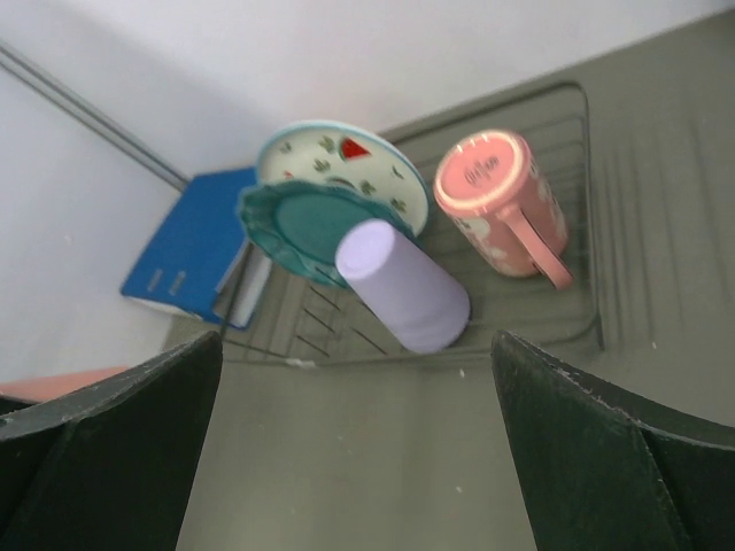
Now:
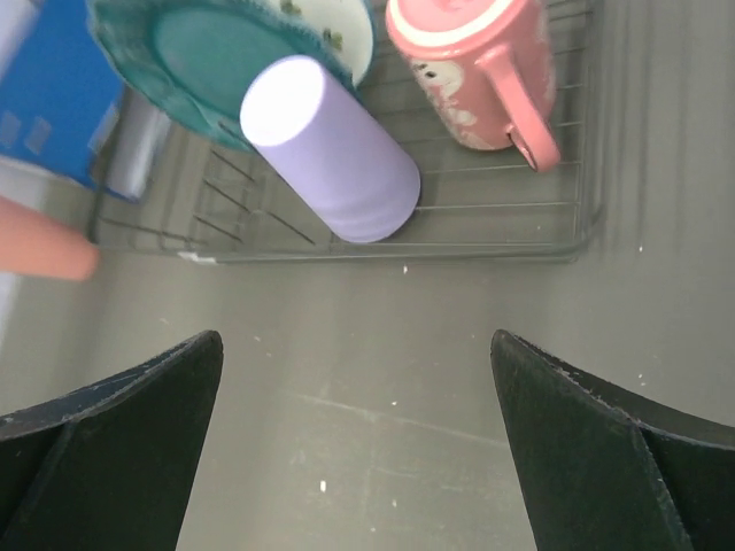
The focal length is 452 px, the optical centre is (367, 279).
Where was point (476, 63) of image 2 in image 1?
[497, 217]
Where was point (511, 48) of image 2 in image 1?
[519, 207]
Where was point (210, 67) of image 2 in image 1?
[312, 229]
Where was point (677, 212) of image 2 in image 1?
[677, 314]
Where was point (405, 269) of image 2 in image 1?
[462, 373]
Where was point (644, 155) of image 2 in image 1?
[645, 272]
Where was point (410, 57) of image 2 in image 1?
[451, 216]
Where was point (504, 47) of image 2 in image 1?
[514, 207]
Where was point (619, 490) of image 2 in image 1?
on the gripper
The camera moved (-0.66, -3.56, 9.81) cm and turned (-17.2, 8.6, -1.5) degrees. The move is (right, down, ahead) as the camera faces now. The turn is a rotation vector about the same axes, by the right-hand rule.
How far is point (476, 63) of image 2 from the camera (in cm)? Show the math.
Match in image 1: (497, 217)
Lens distortion: small
With the camera's turn undone = (497, 217) rotated by (17.2, -8.6, 1.5) degrees = (437, 76)
Shift in x = 437 − 476 = -39 px
Pixels from centre = 437 − 367 = 70 px
Depth = (focal length × move right − pixels from centre × move ahead) / shift = (452 × (-0.66) − 70 × 9.81) / (-39) = (-298.32 − 686.7) / (-39) = -985.02 / (-39) = 25.3 cm
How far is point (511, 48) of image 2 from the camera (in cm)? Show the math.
Match in image 1: (519, 207)
Lens distortion: small
With the camera's turn undone = (519, 207) rotated by (17.2, -8.6, 1.5) degrees = (461, 66)
Shift in x = 461 − 511 = -50 px
Pixels from centre = 461 − 367 = 94 px
Depth = (focal length × move right − pixels from centre × move ahead) / shift = (452 × (-0.66) − 94 × 9.81) / (-50) = (-298.32 − 922.14) / (-50) = -1220.46 / (-50) = 24.4 cm
